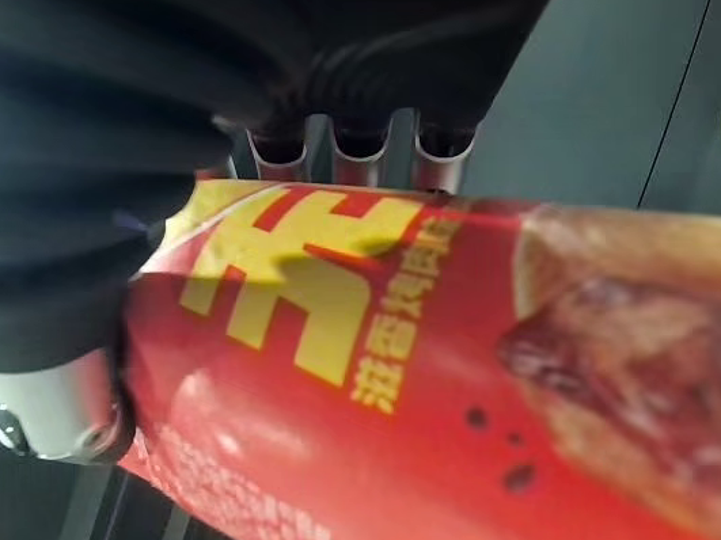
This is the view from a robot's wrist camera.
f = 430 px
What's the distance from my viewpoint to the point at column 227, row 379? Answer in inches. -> 2.8 in
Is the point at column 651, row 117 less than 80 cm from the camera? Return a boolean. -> true
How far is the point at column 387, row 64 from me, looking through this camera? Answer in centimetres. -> 7.1 cm
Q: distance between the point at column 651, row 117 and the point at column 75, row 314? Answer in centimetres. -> 47.7 cm
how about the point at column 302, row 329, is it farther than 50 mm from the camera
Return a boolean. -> true
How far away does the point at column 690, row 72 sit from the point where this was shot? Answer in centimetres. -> 40.1 cm
